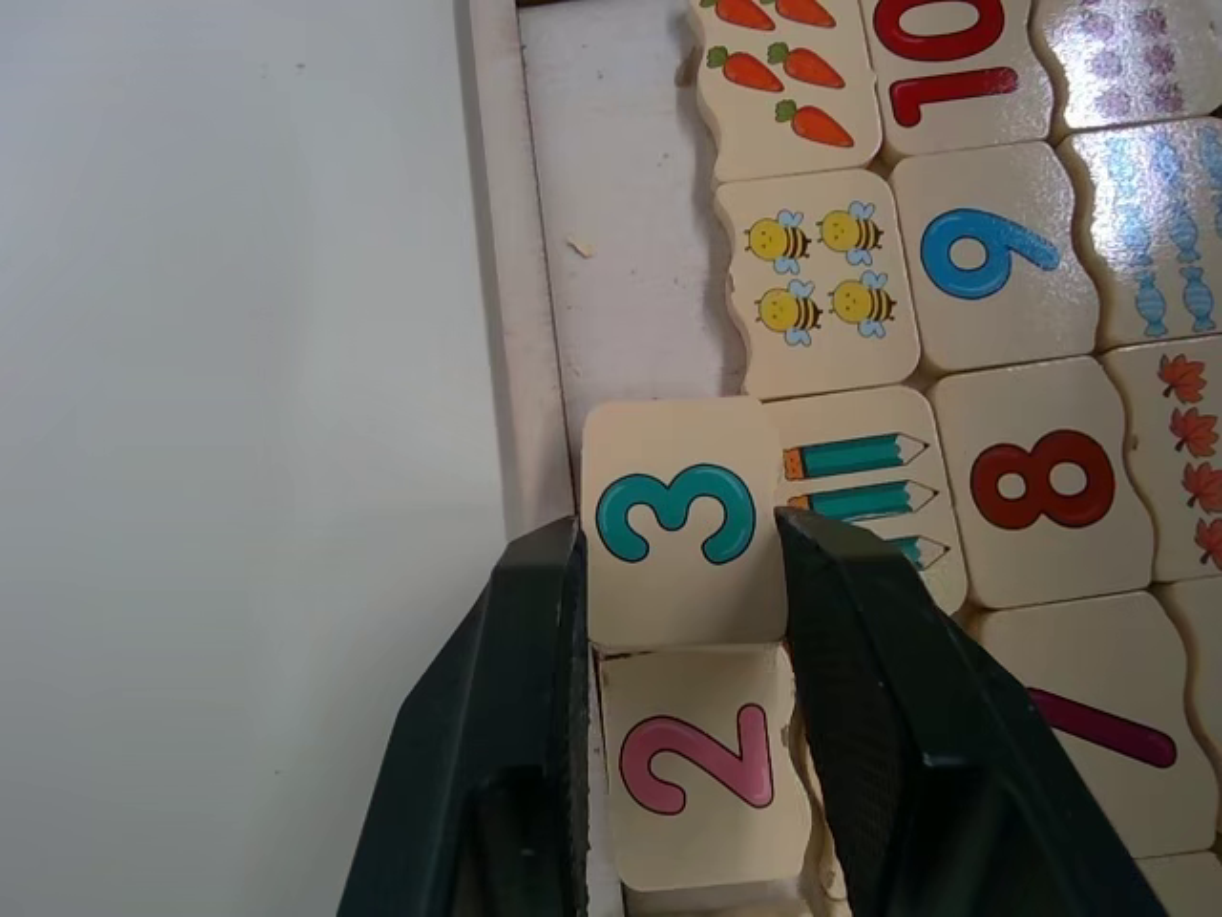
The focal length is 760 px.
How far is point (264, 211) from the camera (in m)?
0.131
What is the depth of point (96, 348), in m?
0.129
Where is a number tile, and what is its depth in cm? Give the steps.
Location: (1054, 524)
Edges: (1020, 367), (1070, 599)
Apparent size = sqrt((1070 - 1020)**2 + (599 - 367)**2) = 237 px
Actual size ~ 3.5 cm
Distance = focal length * actual size / apparent size = 760 * 3.5 / 237 = 11.2 cm
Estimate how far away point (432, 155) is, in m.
0.130
